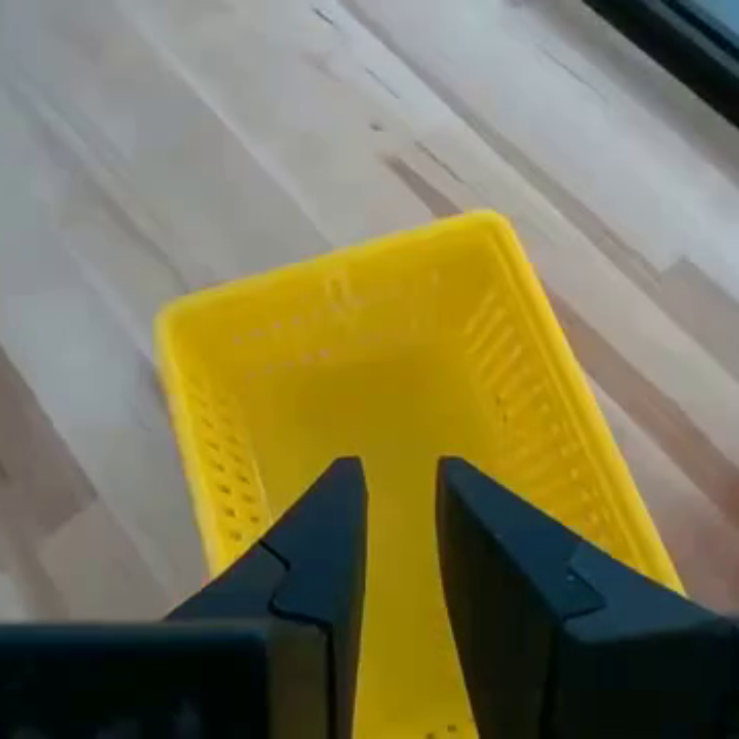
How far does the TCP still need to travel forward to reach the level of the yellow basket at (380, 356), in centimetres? About 14.5 centimetres.
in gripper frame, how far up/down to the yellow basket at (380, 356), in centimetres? Down 2.8 centimetres.
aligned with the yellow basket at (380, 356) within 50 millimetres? yep
